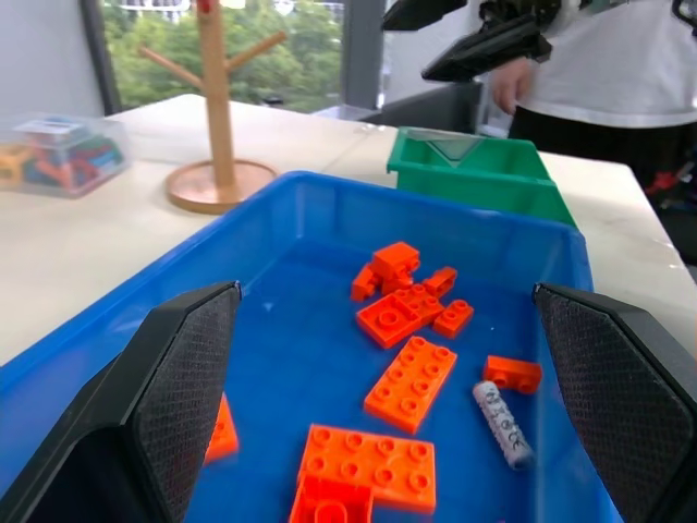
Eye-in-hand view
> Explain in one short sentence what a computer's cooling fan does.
It moves air through the computer to carry heat away from its parts.
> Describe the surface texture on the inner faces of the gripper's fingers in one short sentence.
The inner faces are dark with a fine, mesh-like texture.
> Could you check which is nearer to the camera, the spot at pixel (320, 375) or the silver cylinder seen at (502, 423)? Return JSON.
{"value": "silver cylinder seen at (502, 423)"}
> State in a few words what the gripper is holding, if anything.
Nothing; its fingers are open.
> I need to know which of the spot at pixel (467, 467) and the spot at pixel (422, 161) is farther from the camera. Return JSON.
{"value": "spot at pixel (422, 161)"}
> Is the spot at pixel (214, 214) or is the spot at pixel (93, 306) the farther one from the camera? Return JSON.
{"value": "spot at pixel (214, 214)"}
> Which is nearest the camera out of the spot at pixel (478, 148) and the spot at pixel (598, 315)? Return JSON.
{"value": "spot at pixel (598, 315)"}
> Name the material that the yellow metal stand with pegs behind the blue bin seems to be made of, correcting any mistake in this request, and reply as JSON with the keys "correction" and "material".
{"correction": "The stand is light brown and looks wooden, not yellow metal.", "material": "wood"}
